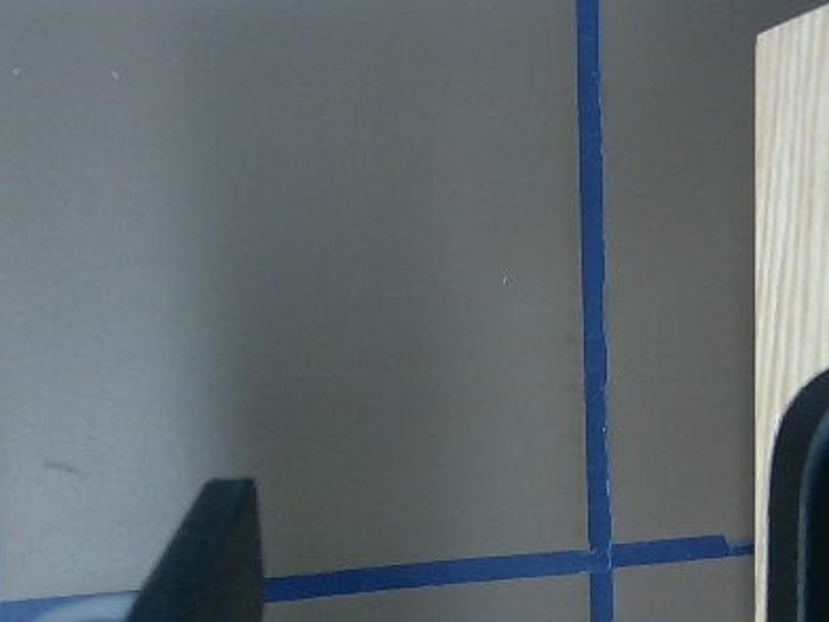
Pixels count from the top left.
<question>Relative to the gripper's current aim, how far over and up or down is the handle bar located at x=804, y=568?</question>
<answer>Right by 3.6 cm, down by 0.3 cm.</answer>
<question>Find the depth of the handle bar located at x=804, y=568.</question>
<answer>Approximately 14.7 cm.</answer>
